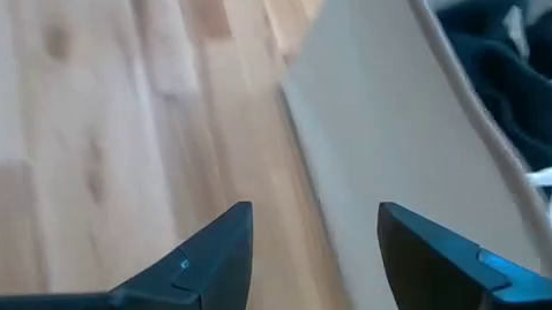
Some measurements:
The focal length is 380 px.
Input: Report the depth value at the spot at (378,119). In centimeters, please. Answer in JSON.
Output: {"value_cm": 21.4}
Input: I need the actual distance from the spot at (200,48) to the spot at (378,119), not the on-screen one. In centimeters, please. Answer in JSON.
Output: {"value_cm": 20.8}
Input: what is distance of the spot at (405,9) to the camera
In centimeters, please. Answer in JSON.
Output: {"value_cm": 17.2}
